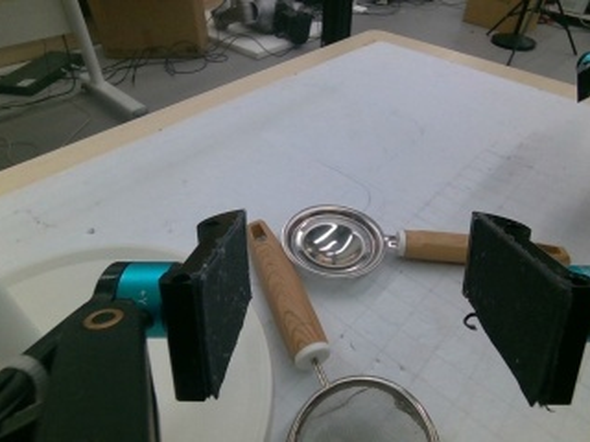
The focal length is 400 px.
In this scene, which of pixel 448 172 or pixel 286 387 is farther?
pixel 448 172

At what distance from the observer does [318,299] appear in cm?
25.8

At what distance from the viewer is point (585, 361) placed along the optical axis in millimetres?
224

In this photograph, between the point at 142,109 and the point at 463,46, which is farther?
the point at 463,46

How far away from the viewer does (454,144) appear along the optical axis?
0.40 meters

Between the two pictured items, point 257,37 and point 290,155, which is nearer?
point 290,155

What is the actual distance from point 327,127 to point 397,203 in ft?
0.44

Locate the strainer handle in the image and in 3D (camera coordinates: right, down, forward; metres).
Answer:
(284, 291), at (-0.006, 0.042, 0.236)

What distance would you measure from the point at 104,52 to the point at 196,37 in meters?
0.50

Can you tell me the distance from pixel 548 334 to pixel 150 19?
2.38 m

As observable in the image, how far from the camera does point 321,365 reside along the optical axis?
22.4 centimetres

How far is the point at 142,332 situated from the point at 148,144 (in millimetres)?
369

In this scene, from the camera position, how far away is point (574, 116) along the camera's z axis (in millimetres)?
449

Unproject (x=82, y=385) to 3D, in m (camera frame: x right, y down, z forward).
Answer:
(-0.027, 0.021, 0.053)

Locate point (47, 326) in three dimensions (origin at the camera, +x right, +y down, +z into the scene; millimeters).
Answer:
(-139, 60, 231)

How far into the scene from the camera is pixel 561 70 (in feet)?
6.94

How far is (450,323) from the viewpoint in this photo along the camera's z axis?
244 mm

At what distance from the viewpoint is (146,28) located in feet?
6.84
